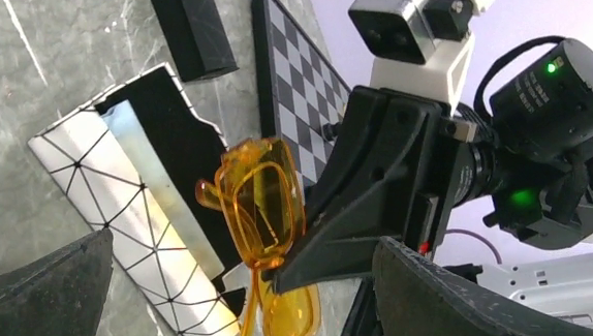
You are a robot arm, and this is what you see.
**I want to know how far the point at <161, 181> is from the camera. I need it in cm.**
28.8 centimeters

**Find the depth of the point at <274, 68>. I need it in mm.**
488 millimeters

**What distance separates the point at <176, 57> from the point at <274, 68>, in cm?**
15.2 centimeters

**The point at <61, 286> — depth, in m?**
0.104 meters

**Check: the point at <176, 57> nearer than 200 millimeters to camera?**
no

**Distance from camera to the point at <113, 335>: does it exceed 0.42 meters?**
no

